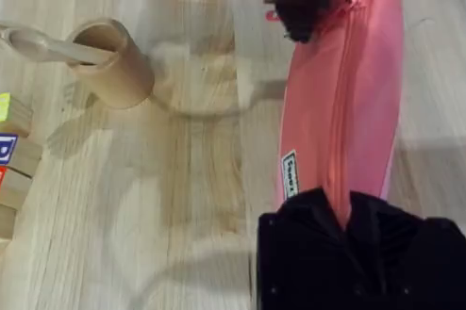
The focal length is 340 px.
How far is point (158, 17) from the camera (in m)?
0.371
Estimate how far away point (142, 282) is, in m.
0.272
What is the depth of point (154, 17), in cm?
37.1
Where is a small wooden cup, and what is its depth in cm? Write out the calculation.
Pixel: (118, 79)
Opposite edges: (83, 82), (137, 46)
Apparent size = sqrt((137 - 83)^2 + (82 - 46)^2) = 65 px
Physical size: about 5.6 cm
Distance from the camera = focal length * physical size / apparent size = 340 * 5.6 / 65 = 29.3 cm
